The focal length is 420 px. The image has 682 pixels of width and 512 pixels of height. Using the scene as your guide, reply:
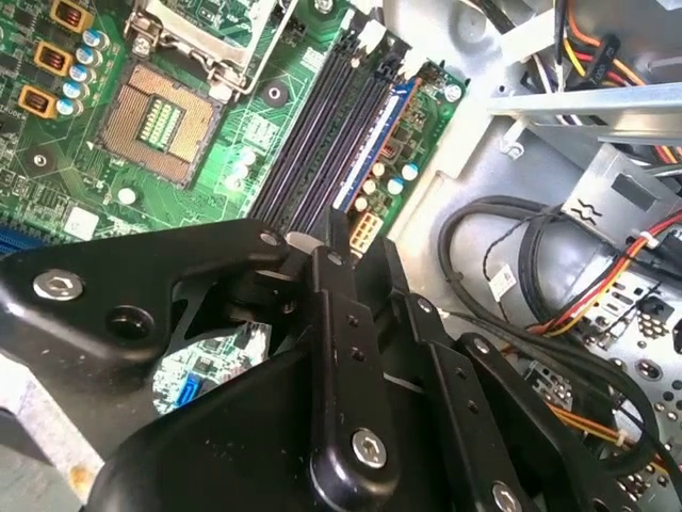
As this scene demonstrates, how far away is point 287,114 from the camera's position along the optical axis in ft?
0.646

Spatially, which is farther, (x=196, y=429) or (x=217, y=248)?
(x=217, y=248)

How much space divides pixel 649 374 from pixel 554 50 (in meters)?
0.175

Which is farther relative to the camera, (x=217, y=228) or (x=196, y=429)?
(x=217, y=228)

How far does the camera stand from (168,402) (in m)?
0.233

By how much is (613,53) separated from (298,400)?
211 millimetres

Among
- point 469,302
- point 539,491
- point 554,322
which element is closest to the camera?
point 539,491

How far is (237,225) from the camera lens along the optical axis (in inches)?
4.23

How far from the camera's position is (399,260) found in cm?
14.4

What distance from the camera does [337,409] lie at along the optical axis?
2.62 inches

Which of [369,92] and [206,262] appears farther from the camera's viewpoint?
[369,92]

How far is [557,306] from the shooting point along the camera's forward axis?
27.7cm

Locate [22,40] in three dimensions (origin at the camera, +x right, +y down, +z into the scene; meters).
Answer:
(-0.128, -0.087, 0.169)

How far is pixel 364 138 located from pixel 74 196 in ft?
0.448

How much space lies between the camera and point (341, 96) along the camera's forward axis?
194 millimetres

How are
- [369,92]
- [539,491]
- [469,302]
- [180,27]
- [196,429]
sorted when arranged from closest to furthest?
[196,429] < [539,491] < [180,27] < [369,92] < [469,302]

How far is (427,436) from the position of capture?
8.0cm

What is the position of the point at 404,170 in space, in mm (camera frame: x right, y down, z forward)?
(31, -41, 205)

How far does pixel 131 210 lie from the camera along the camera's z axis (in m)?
0.197

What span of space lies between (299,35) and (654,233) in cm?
18.8

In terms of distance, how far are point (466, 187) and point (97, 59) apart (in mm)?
190

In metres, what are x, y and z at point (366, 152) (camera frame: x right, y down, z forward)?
(0.011, -0.045, 0.184)

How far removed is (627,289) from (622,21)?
15.2cm
